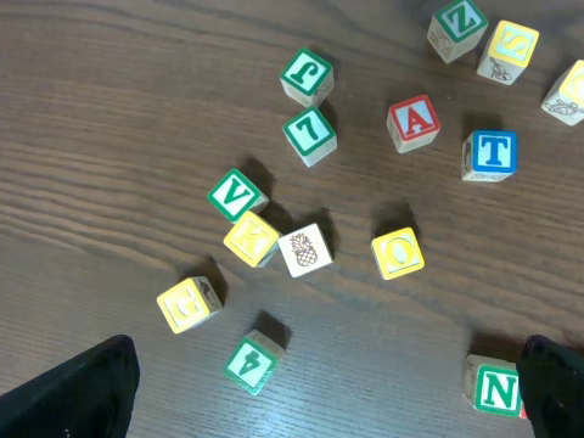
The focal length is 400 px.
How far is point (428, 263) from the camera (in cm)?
30.1
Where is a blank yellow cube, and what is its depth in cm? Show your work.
Pixel: (190, 303)
Edges: (164, 316), (213, 290)
Span in pixels = √((213 - 164)² + (316 - 290)²) = 55 px
Actual span ≈ 3.9 cm
Depth = focal length × actual span / span in pixels = 400 × 3.9 / 55 = 28.4 cm
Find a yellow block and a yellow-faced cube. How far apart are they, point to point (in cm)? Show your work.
Yellow block: pixel (514, 38), depth ≈ 28.6 cm
Yellow-faced cube: pixel (396, 247), depth ≈ 27.5 cm
Gap across the image ≈ 17.6 cm
Depth gap = 28.6 - 27.5 = 1.1 cm
Distance = √(gap across the image² + depth gap²) = √(17.6² + 1.1²) = 17.6 cm
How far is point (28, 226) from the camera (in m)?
0.330
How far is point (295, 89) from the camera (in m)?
0.297
